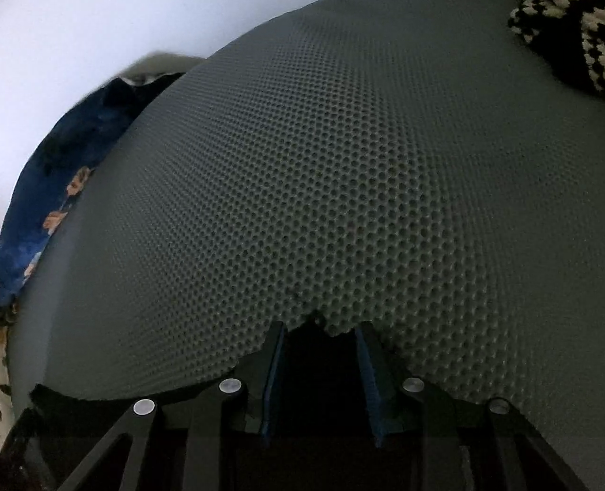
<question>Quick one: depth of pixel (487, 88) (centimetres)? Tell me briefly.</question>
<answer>About 13.8 centimeters from the camera.</answer>
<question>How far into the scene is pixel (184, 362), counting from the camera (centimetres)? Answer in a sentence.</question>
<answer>The camera is 16.0 centimeters from pixel (184, 362).</answer>
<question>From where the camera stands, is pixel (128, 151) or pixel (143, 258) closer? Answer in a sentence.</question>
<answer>The closer one is pixel (143, 258).</answer>
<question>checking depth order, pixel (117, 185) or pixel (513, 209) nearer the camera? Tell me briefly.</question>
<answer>Closer: pixel (513, 209)</answer>
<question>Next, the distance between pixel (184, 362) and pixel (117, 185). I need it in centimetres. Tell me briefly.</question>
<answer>roughly 22.9 centimeters</answer>
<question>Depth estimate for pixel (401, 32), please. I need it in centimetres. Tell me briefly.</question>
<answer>Estimated at 18.1 centimeters.</answer>
